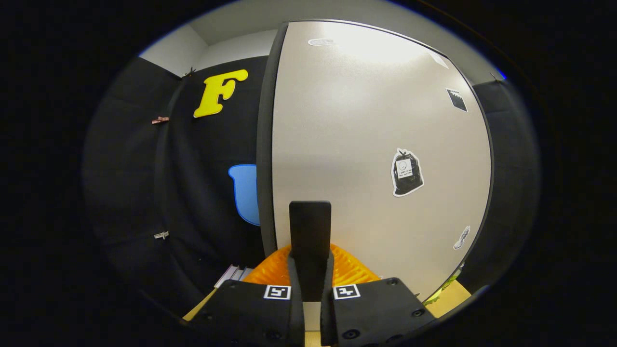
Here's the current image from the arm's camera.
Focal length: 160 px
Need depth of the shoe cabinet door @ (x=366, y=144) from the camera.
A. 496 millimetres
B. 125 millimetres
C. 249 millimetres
B
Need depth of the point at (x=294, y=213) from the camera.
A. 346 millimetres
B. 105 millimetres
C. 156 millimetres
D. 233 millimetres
B
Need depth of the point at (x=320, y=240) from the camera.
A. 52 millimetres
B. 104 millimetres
B
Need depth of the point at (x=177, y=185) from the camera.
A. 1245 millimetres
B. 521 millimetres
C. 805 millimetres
B
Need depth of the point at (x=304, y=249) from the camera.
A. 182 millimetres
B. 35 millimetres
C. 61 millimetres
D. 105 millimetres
D
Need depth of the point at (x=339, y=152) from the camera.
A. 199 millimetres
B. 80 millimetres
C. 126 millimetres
C
